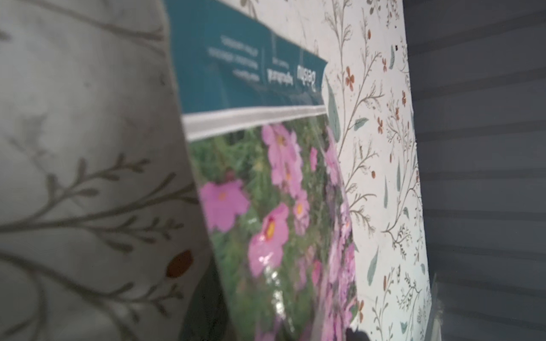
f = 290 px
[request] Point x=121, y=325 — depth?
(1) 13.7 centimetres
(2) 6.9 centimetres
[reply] 2
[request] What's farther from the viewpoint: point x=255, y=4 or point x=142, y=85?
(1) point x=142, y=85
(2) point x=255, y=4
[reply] 2
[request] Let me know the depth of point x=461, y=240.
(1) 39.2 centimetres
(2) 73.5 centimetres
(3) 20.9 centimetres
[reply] 1
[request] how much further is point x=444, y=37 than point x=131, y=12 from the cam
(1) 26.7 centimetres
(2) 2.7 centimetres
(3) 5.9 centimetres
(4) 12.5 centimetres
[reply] 1
